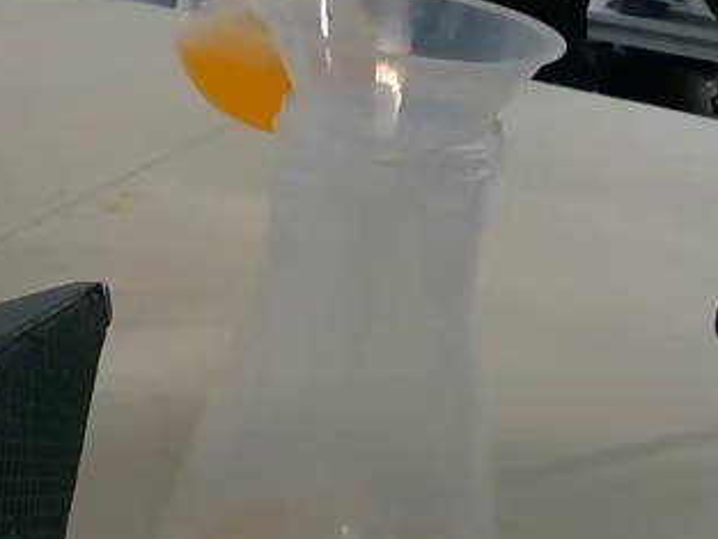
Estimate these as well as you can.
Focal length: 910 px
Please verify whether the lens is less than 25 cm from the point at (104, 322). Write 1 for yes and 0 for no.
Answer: 1
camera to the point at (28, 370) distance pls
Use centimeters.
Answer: It's roughly 7.7 cm from the lens.
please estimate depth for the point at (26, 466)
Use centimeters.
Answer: Maybe 7.6 cm.
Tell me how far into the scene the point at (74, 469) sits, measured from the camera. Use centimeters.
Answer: Somewhere near 9.2 cm.
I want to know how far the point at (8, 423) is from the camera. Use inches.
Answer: 2.8 in, roughly.
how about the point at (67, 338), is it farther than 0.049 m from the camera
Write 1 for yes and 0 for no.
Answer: 1
